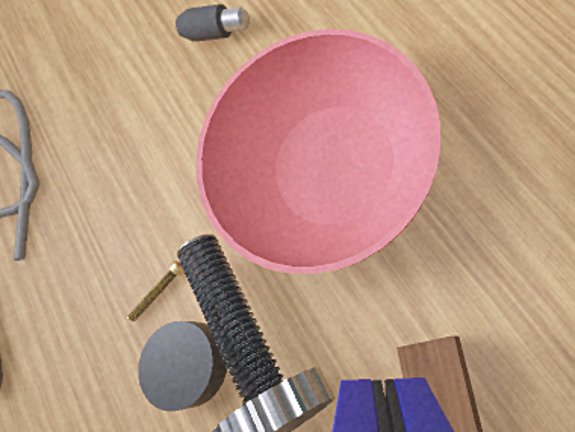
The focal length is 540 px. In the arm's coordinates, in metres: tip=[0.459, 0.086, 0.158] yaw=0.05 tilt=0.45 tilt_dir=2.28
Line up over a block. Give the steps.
Block: pixel (444, 378)
Spot straight below the gripper: (430, 376)
Gap right in the image: about 0.005 m
Gap up in the image: about 0.000 m
Image right, in the arm's axes = (cos(yaw), sin(yaw)) = (cos(0.05), sin(0.05)) = (0.999, 0.050)
Image up, in the arm's axes = (-sin(yaw), cos(yaw)) = (-0.050, 0.999)
Move = gap right * image right + gap up * image up = 0.005 * (0.999, 0.050) + 0.000 * (-0.050, 0.999) = (0.005, 0.000) m
Target = tip + move = (0.459, 0.086) + (0.005, 0.000) = (0.464, 0.086) m
Distance to move = sqrt(0.005^2 + 0.000^2) = 0.005 m
Lined up before the move (within 0.02 m)? 0.005 < 0.02, so yes
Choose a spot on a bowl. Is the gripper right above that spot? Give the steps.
Bowl: pixel (318, 152)
Spot straight below the gripper: (430, 376)
Gap right in the image: about -0.052 m
Gap up in the image: about 0.104 m
Image right, in the arm's axes = (cos(yaw), sin(yaw)) = (cos(0.05), sin(0.05)) = (0.999, 0.050)
Image up, in the arm's axes = (-sin(yaw), cos(yaw)) = (-0.050, 0.999)
Move = gap right * image right + gap up * image up = -0.052 * (0.999, 0.050) + 0.104 * (-0.050, 0.999) = (-0.057, 0.101) m
Target = tip + move = (0.459, 0.086) + (-0.057, 0.101) = (0.402, 0.187) m
Distance to move = sqrt((-0.057)^2 + 0.101^2) = 0.116 m
Lined up (within 0.02 m)? 0.116 >= 0.02, so no
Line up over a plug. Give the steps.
Plug: pixel (211, 21)
Spot straight below the gripper: (430, 376)
Gap right in the image: about -0.110 m
Gap up in the image: about 0.184 m
Image right, in the arm's axes = (cos(yaw), sin(yaw)) = (cos(0.05), sin(0.05)) = (0.999, 0.050)
Image up, in the arm's axes = (-sin(yaw), cos(yaw)) = (-0.050, 0.999)
Move = gap right * image right + gap up * image up = -0.110 * (0.999, 0.050) + 0.184 * (-0.050, 0.999) = (-0.119, 0.178) m
Target = tip + move = (0.459, 0.086) + (-0.119, 0.178) = (0.340, 0.264) m
Distance to move = sqrt((-0.119)^2 + 0.178^2) = 0.214 m
Lined up before the move (within 0.02 m)? 0.214 >= 0.02, so no
